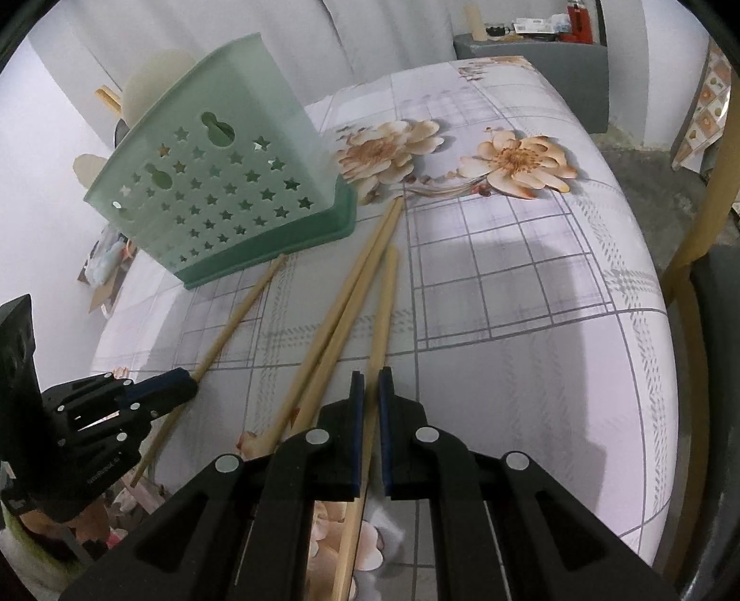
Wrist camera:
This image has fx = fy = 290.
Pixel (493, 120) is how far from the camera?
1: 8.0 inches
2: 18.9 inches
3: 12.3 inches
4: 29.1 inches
1
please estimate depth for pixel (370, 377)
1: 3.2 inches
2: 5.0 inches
2
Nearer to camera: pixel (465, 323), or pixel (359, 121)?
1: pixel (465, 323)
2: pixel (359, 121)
1
